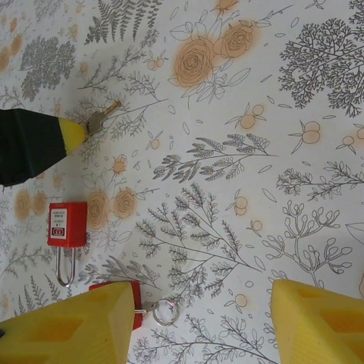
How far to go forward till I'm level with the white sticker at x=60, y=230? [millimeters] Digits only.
182

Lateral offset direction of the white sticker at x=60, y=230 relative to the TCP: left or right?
left

